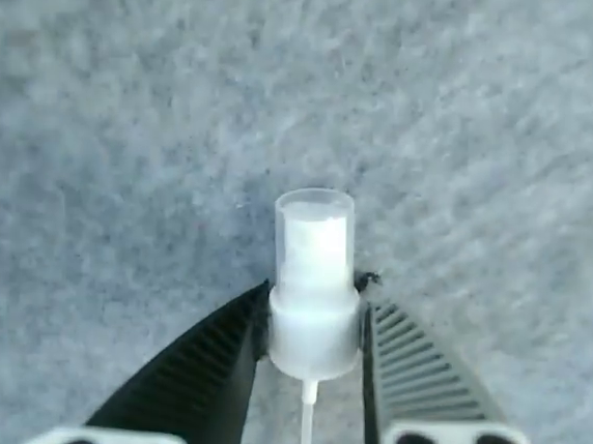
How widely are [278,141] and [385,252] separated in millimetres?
39

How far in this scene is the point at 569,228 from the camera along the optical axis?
0.375ft

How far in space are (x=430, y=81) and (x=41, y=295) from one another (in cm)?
10.8

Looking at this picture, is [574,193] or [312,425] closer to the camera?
[574,193]

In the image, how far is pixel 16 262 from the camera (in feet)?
0.381

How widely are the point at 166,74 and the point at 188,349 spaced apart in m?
0.058

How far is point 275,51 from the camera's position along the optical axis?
0.308 ft

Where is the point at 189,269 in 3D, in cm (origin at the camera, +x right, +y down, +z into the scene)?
(-2.7, 1.2, 11.8)

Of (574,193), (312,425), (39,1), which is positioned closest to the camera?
(39,1)

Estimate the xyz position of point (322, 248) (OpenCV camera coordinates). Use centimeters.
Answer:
(0.6, 0.6, 10.2)

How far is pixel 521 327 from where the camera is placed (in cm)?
12.9

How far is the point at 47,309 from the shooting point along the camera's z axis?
0.123 meters

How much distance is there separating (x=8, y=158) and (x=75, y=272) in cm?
3.1

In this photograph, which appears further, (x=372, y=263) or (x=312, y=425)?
(x=312, y=425)

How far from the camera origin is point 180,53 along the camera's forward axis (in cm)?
9.4

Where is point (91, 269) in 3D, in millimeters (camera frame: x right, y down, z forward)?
(-52, 12, 117)

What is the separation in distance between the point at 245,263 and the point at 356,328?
0.104 feet

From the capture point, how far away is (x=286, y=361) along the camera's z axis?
0.115m

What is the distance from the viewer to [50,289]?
0.394 ft

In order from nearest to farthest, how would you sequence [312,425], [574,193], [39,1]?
[39,1] → [574,193] → [312,425]

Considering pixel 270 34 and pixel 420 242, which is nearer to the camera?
pixel 270 34

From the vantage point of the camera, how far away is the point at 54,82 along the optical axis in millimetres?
96

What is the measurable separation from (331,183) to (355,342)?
40 millimetres
